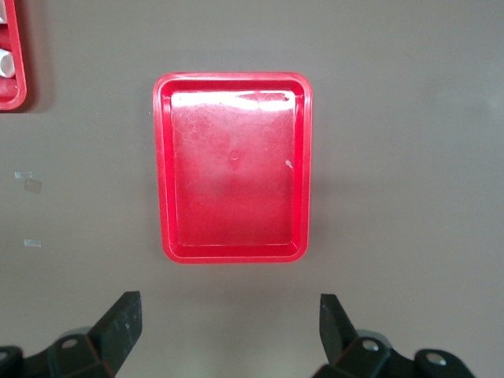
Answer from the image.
* **lateral correction for the tray at <233, 130>:** left
* **forward gripper travel left to the tray at <233, 130>:** 0.39 m
